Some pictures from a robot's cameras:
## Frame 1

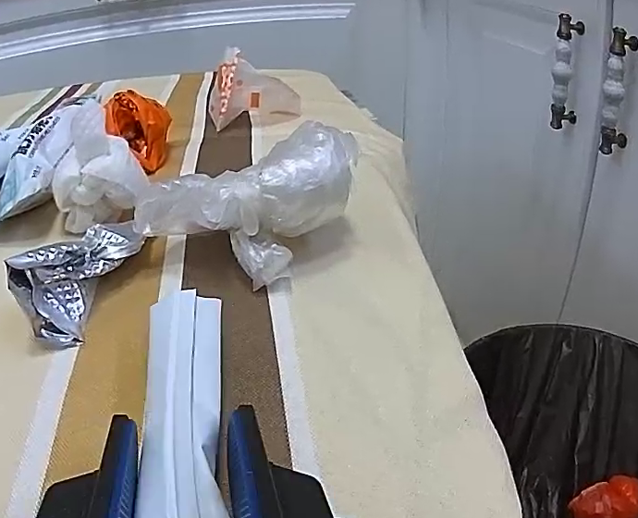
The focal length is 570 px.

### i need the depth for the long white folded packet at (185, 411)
Around 12.2 cm

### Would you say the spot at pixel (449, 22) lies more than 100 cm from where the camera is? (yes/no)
No

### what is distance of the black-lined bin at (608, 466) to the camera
Around 42.9 cm

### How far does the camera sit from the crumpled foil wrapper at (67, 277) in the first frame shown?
Around 17.0 cm

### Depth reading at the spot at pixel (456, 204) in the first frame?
Around 85.2 cm

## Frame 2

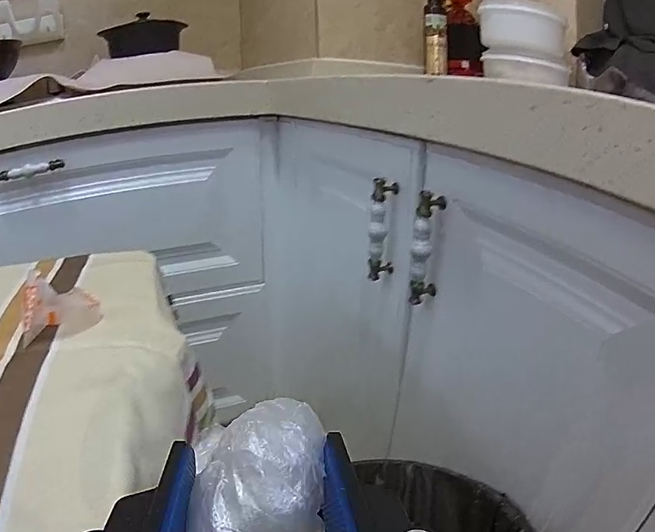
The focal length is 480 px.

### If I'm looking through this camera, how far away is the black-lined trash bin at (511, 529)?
Around 35.3 cm

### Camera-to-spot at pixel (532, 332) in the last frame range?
Around 36.9 cm

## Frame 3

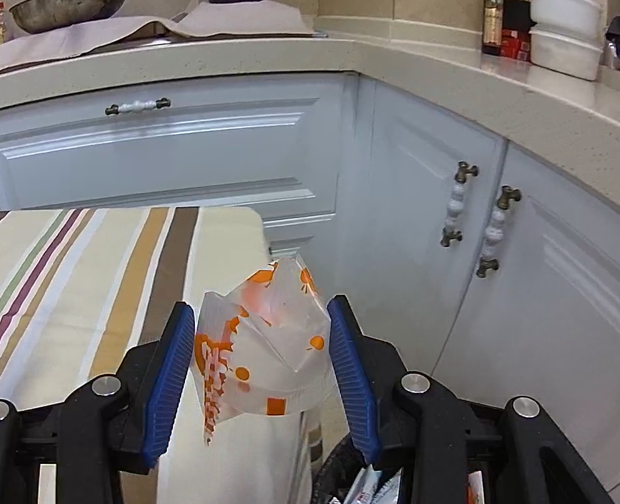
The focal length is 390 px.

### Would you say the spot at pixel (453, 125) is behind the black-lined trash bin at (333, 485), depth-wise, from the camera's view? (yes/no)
Yes

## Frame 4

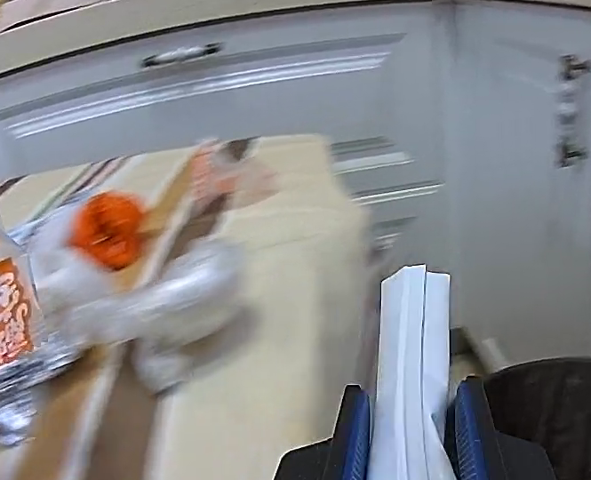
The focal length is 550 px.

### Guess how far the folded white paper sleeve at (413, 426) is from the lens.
Around 10.9 cm

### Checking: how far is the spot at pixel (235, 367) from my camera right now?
Around 22.2 cm

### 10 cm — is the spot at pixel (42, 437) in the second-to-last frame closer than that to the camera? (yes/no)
Yes

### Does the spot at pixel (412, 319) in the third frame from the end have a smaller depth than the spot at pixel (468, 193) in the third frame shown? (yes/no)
No

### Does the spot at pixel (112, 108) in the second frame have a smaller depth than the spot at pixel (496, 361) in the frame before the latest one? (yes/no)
No

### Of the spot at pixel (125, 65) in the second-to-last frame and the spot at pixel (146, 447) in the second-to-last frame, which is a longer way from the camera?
The spot at pixel (125, 65) in the second-to-last frame

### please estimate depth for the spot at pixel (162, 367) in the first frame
Around 13.3 cm

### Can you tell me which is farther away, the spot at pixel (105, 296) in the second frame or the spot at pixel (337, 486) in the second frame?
The spot at pixel (105, 296) in the second frame

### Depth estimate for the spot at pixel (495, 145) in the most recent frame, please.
Around 73.1 cm

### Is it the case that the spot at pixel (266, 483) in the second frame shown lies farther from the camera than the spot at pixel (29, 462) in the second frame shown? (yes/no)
No

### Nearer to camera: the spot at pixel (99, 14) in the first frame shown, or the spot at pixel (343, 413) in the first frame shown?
The spot at pixel (343, 413) in the first frame shown

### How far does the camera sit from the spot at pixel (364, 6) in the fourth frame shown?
Around 76.2 cm

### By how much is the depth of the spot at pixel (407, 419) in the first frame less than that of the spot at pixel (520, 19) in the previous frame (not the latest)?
50.6 cm

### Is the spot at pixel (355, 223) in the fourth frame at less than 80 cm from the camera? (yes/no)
Yes

